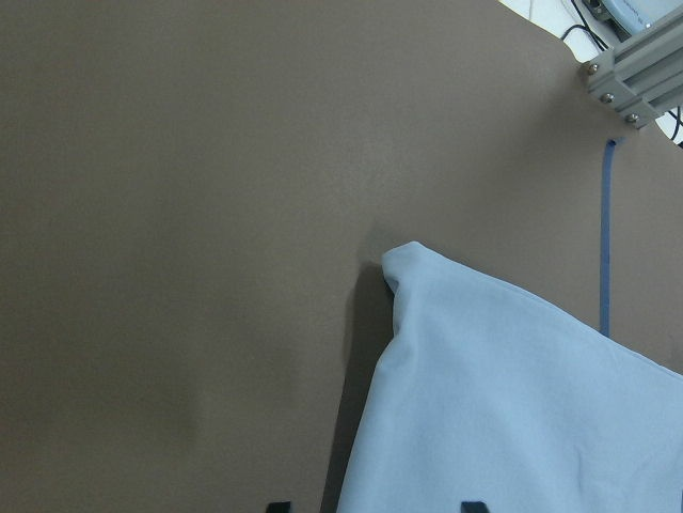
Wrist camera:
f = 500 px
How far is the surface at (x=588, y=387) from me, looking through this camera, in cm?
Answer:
30.6
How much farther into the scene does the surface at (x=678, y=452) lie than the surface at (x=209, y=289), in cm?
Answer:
12.6
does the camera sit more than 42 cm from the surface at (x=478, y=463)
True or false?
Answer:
false
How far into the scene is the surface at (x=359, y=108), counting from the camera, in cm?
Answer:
27.6
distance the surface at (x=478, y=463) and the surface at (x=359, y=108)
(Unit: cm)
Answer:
19.8
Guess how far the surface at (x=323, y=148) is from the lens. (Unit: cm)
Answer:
25.7
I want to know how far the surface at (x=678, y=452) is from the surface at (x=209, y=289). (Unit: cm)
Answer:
33.2
